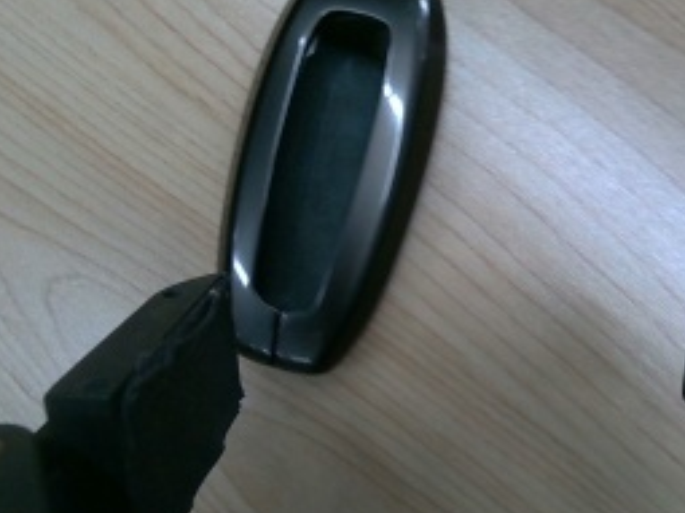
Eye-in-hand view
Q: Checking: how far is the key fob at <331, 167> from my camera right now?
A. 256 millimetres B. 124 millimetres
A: B
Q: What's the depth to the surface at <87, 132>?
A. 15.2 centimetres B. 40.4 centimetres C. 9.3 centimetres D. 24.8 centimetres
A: A
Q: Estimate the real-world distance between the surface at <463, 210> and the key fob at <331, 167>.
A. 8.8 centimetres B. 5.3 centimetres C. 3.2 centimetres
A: C
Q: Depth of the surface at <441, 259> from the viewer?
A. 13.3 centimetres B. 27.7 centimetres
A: A
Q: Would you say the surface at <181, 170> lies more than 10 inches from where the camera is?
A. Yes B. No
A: B
